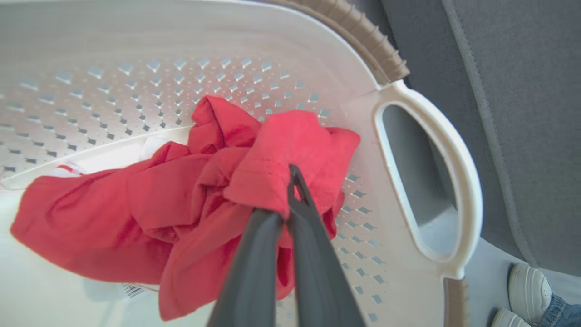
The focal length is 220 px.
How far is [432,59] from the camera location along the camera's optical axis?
26.8 cm

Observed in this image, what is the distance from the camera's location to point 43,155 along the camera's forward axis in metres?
0.141

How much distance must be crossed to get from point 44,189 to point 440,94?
0.393 m

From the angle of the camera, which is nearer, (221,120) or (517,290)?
(221,120)

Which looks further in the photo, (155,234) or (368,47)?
(155,234)

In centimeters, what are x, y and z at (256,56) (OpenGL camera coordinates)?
(-1.9, 5.7, -12.7)

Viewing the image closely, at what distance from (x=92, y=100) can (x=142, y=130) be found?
0.055 meters

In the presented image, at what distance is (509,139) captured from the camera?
0.715 feet

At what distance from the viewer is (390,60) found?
10.7 centimetres

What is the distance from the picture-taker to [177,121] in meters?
0.178

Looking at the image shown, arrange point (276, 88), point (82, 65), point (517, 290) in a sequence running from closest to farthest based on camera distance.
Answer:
point (82, 65) → point (276, 88) → point (517, 290)

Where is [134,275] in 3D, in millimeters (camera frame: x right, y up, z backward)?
(-110, -85, -153)

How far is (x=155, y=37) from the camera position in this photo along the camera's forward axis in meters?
0.094

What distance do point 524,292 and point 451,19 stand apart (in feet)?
1.968

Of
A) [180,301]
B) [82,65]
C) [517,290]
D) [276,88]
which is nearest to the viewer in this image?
[82,65]

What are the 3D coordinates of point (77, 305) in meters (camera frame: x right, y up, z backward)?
(-0.162, -0.115, -0.158)

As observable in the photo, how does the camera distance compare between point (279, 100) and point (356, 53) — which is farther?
point (279, 100)

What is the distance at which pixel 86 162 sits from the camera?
0.166 metres

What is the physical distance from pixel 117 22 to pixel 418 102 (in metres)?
0.132

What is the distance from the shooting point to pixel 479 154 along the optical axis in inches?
9.75

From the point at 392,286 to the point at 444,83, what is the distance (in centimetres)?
24.2

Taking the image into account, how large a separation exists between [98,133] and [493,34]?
13.91 inches

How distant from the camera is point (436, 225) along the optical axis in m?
0.370
